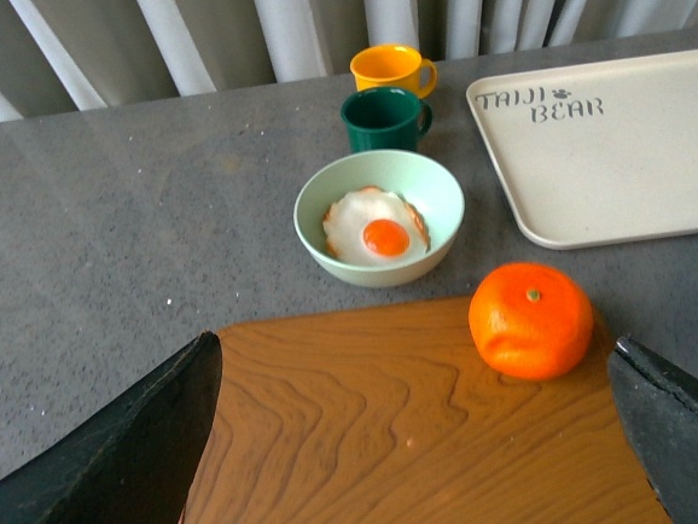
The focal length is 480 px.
Query: If x increases rightward in the image, is the image x of the orange near [530, 316] minus the image x of the yellow mug positive or negative?
1: positive
2: negative
Result: 1
Query: Shifting the orange near [530, 316] which way, left or right in the camera view, would widen the horizontal gap between it and the yellow mug?
1: left
2: right
Result: 2
Query: If the yellow mug were perfectly sharp in this shot, would any blur on the orange near [530, 316] come from it being behind the focus or in front of the focus?
1: behind the focus
2: in front of the focus
Result: 2
Query: If depth keying removed only the more distant of the orange near [530, 316] and the yellow mug, would the yellow mug disappear from the picture?
1: yes
2: no
Result: 1
Query: Would a line sliding down from the top of the photo reach the yellow mug before the orange near [530, 316]?
1: yes
2: no
Result: 1
